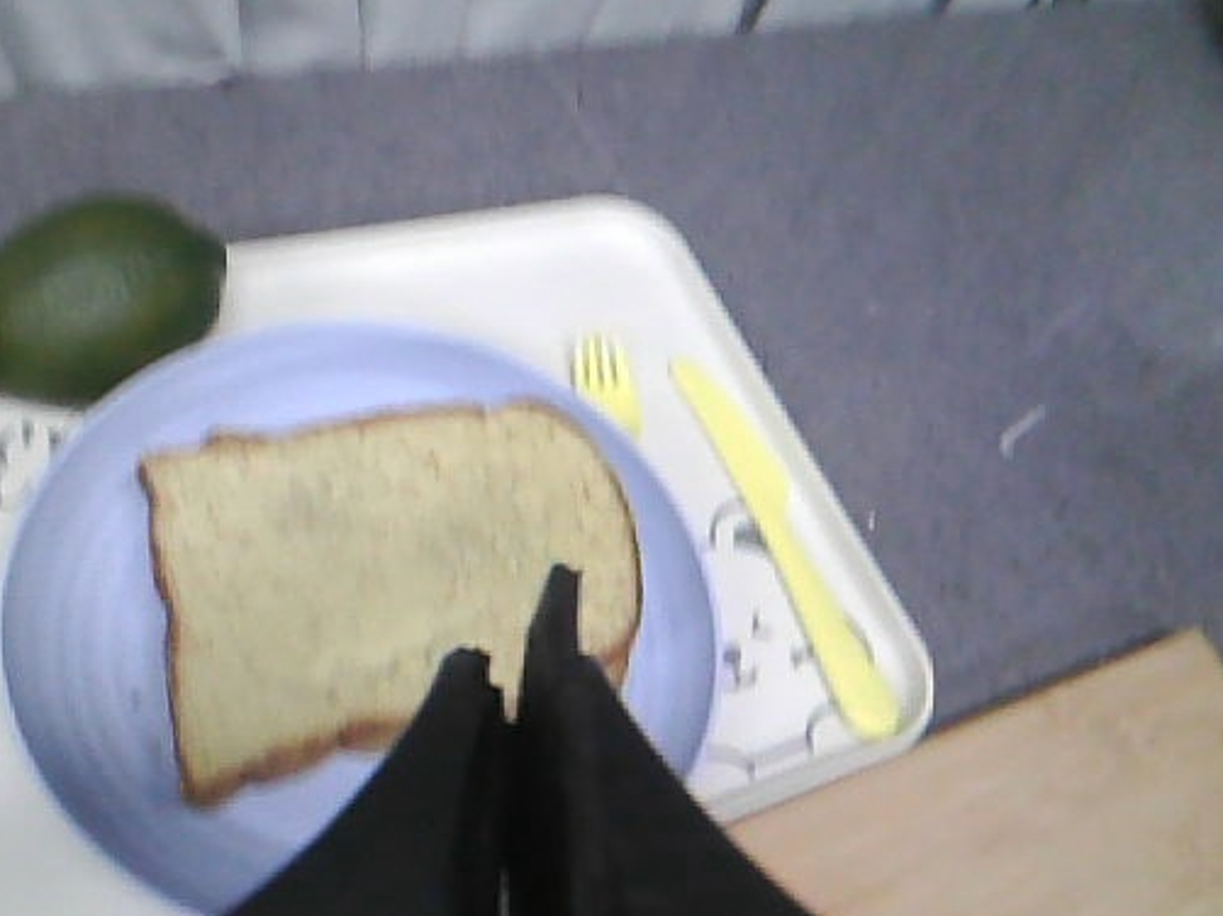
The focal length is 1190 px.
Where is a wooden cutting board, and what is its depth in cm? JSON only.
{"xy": [1080, 863], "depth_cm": 41.8}
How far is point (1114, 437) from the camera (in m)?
0.554
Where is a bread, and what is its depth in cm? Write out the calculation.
Position in the image: (332, 556)
Opposite edges: (169, 624), (636, 565)
Span in pixels = sqrt((636 - 169)^2 + (624 - 565)^2) = 471 px
Real span ≈ 13.6 cm
Depth = focal length * real span / span in pixels = 1190 * 13.6 / 471 = 34.4 cm
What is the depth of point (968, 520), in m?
0.504
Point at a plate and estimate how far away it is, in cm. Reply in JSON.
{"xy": [84, 661], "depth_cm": 36.9}
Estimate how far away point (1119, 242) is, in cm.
63.1
